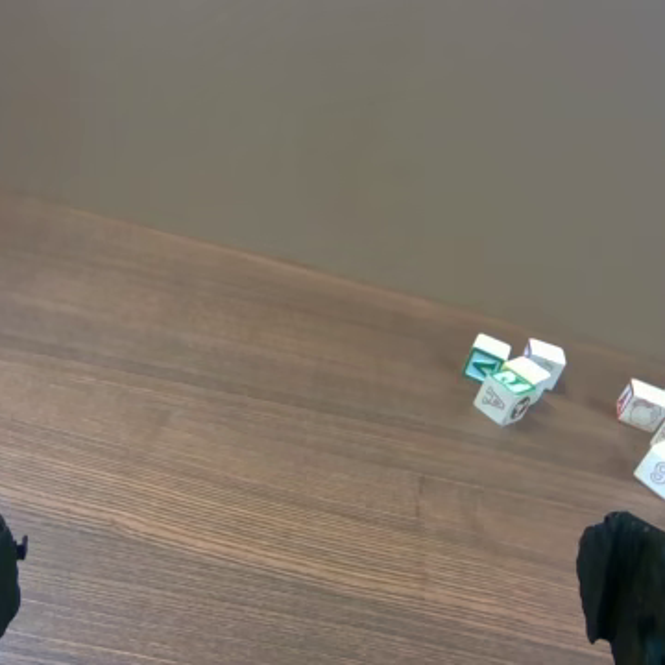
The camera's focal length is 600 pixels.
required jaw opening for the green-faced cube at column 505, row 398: 4 centimeters
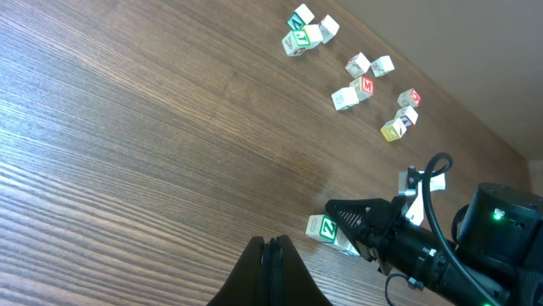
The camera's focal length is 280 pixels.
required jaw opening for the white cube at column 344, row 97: 4 centimeters
